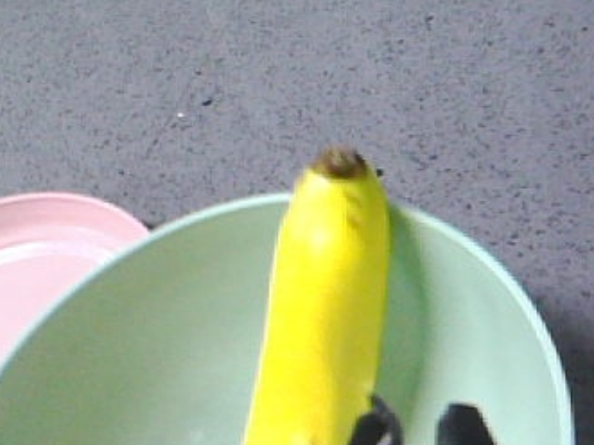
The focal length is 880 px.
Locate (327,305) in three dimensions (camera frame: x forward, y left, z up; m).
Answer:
(0.292, -0.010, -0.028)

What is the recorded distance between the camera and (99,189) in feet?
1.666

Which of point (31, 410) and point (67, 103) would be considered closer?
point (31, 410)

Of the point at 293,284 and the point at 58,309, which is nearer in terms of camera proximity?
the point at 293,284

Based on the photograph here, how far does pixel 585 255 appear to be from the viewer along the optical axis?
0.379 meters

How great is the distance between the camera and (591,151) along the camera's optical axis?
1.365 ft

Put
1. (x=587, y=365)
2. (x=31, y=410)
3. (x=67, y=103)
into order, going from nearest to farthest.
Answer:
1. (x=31, y=410)
2. (x=587, y=365)
3. (x=67, y=103)

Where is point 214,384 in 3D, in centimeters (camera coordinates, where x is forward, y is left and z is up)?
(35.3, 3.2, -6.4)

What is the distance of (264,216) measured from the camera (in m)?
0.326

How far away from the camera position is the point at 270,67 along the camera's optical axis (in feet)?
1.746

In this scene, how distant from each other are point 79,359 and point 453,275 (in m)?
0.139

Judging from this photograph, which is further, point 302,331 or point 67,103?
point 67,103

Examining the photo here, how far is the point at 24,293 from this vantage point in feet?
1.525

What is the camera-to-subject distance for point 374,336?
0.994ft

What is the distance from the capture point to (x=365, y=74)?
0.501 metres

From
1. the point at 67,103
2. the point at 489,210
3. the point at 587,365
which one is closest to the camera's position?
the point at 587,365

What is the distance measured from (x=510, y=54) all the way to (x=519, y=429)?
0.855 feet

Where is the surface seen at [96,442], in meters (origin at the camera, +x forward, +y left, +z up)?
(0.333, 0.073, -0.081)

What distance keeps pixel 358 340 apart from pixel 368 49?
0.259 meters

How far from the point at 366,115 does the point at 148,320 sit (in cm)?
19.4

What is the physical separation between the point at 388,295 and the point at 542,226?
0.112 meters

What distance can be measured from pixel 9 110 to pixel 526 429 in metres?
0.424

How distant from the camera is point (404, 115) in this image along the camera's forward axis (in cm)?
47.0
